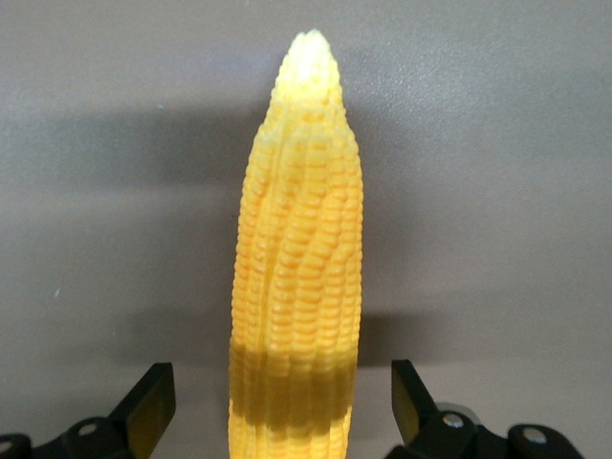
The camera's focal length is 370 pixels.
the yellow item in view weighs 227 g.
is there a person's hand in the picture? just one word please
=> no
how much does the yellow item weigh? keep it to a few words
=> 227 g
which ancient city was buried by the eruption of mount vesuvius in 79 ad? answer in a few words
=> pompeii
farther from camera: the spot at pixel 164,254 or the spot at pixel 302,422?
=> the spot at pixel 164,254
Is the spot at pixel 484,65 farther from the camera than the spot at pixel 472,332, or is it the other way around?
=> the spot at pixel 472,332
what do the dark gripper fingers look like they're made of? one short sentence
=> they look like they're made of black plastic or painted metal.
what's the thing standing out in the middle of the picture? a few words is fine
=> a yellow ear of corn
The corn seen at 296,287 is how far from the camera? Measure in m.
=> 0.126 m
